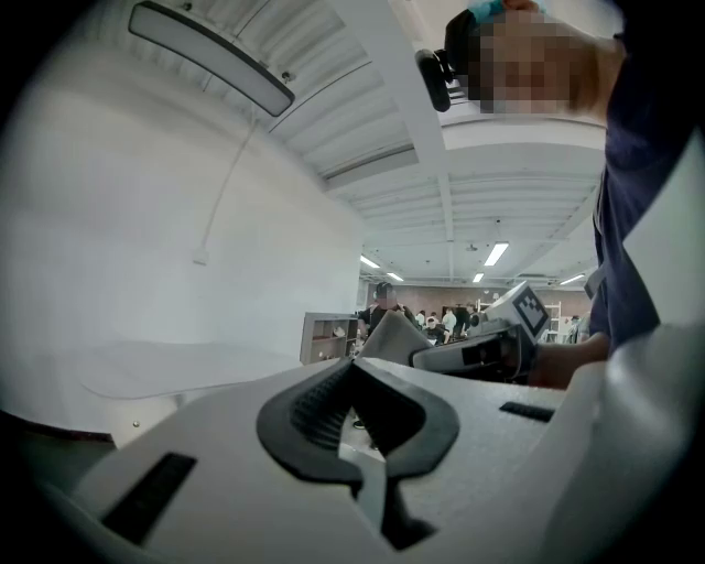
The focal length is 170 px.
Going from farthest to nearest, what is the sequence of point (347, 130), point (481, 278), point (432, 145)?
point (481, 278) → point (347, 130) → point (432, 145)

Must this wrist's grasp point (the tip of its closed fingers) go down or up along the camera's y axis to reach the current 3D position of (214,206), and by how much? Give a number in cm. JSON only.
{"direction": "up", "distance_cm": 55.5}

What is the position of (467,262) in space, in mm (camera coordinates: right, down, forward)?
(2782, -398, 3620)

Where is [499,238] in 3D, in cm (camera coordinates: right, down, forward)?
(266.1, -74.1, 243.8)

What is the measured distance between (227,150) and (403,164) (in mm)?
1479

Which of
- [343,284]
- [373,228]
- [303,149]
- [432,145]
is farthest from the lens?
[373,228]

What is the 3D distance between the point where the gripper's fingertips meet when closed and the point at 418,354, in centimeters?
10.7

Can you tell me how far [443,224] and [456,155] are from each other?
152.9cm

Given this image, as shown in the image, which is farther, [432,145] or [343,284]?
[343,284]

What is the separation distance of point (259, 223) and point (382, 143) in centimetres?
131.9

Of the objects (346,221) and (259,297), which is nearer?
(259,297)

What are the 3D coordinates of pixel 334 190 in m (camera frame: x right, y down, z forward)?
(-0.223, -1.022, 1.776)

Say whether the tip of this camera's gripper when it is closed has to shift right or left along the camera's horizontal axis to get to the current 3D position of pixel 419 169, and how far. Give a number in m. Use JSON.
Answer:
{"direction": "right", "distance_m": 0.581}

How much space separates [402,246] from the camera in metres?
3.33

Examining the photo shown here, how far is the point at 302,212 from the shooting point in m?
1.58

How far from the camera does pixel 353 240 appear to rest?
2354 millimetres

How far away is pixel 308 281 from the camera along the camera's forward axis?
167.2cm

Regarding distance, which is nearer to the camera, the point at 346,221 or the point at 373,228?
the point at 346,221

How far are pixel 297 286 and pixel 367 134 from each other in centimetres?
155.9

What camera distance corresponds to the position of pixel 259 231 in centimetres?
121.6

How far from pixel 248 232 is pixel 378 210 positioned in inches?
73.21

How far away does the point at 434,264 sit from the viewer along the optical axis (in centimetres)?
394.2

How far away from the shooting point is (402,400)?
0.209 ft

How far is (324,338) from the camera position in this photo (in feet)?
5.62

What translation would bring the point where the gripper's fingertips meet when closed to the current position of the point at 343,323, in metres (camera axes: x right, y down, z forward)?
(-0.136, 0.484, 1.865)

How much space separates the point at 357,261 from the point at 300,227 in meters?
1.10

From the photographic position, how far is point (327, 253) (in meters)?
1.91
